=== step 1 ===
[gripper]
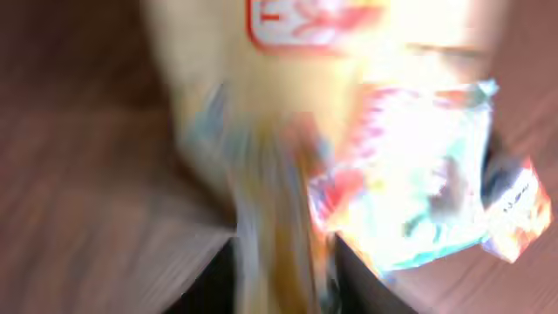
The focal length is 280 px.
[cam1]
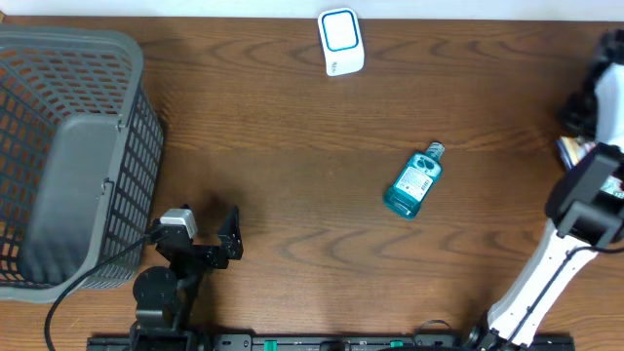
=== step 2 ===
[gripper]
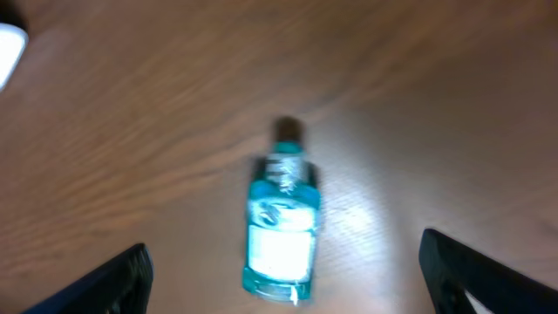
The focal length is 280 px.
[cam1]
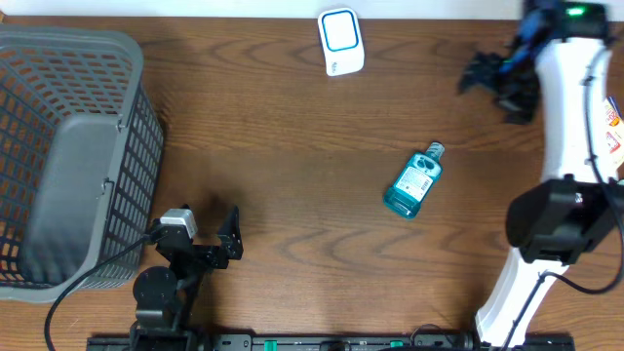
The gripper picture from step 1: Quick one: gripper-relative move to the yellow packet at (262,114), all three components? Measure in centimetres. left by 0.9, up by 2.2 and forward by 9.7
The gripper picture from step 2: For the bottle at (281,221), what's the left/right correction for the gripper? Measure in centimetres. right by 0.3
